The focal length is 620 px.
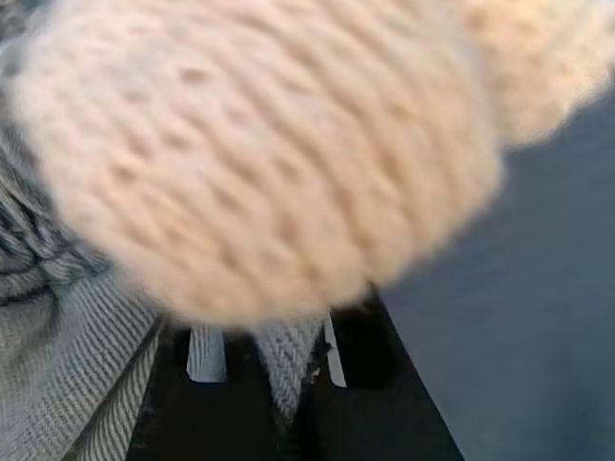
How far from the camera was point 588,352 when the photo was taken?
15.8 cm

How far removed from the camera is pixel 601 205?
0.512 ft

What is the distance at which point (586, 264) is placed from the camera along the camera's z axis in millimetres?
156

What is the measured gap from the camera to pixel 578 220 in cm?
15.7
